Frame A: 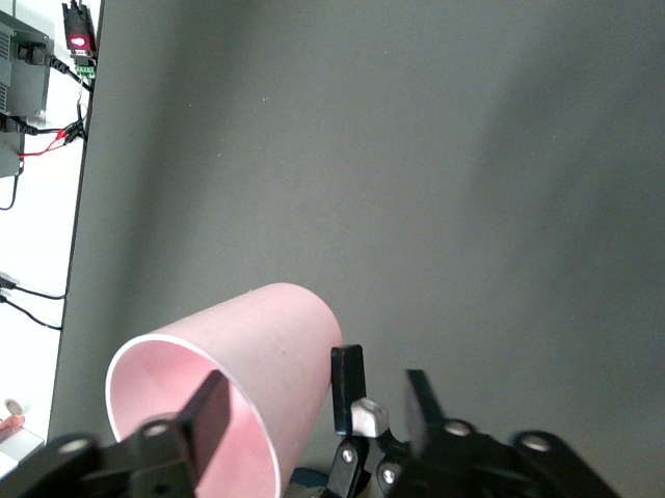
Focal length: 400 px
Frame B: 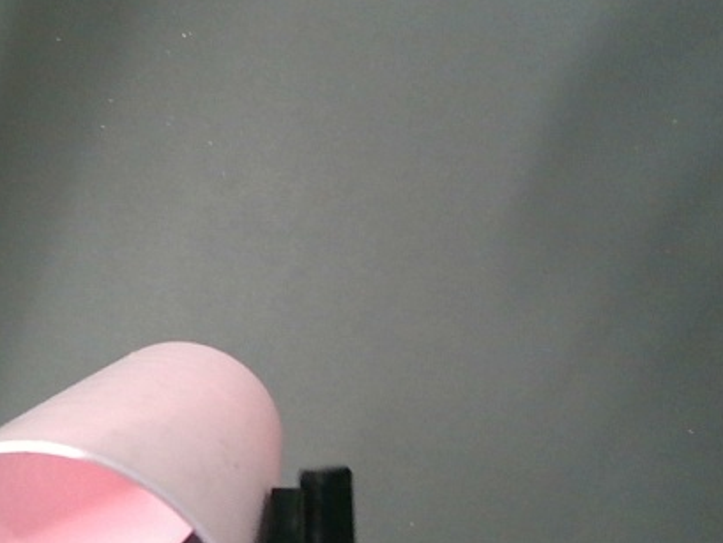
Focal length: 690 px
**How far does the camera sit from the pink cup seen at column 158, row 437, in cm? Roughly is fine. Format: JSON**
{"result_cm": 14}

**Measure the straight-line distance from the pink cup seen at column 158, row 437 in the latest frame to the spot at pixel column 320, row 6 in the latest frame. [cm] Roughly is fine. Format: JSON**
{"result_cm": 42}

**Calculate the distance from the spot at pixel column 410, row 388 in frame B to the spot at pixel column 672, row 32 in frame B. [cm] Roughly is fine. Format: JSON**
{"result_cm": 31}

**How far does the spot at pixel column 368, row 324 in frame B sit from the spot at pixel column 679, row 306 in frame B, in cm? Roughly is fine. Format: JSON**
{"result_cm": 23}

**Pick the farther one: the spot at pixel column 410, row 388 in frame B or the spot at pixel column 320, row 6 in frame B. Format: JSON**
{"result": "spot at pixel column 410, row 388 in frame B"}

